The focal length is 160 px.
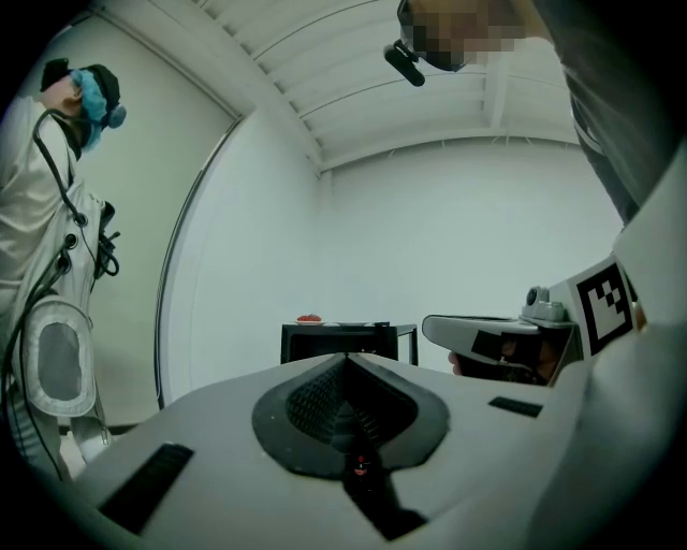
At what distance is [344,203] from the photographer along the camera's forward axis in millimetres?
1574

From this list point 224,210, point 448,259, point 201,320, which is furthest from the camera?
point 448,259

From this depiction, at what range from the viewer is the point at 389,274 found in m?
1.23

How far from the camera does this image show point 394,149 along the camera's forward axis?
58.04 inches

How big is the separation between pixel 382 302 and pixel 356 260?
0.41 metres

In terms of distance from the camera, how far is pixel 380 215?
137.3 centimetres

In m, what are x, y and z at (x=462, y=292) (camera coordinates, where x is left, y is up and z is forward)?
(-0.809, -0.128, 0.978)

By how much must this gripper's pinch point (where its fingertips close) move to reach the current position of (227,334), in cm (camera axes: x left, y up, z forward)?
(58.5, -24.3, 55.7)

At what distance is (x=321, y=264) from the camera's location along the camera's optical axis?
144.5 centimetres

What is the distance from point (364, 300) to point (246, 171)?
1.26 metres

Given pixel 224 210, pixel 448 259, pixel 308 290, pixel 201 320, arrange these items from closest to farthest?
pixel 201 320 < pixel 224 210 < pixel 448 259 < pixel 308 290

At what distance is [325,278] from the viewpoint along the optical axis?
140.3 cm

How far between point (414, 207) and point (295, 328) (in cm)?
128.5

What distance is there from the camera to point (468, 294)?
3.138 feet

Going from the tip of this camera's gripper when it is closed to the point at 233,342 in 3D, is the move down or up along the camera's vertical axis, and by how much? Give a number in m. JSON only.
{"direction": "down", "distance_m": 0.287}

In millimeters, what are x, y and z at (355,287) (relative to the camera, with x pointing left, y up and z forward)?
(-88, -107, 1315)

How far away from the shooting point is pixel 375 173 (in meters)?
1.50

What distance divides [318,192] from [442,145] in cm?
142.6

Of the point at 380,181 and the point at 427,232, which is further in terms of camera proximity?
the point at 380,181

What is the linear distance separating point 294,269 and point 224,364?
781mm

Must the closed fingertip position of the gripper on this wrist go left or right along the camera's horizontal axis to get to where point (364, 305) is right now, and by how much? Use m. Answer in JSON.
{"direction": "right", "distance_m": 0.144}

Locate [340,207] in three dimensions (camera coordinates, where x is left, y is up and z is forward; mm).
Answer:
(42, 675, 1577)

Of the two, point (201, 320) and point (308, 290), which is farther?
point (308, 290)

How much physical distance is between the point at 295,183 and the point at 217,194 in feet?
2.63

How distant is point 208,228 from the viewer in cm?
65.5

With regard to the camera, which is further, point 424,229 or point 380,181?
point 380,181

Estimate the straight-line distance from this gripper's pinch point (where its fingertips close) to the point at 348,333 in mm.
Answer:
467
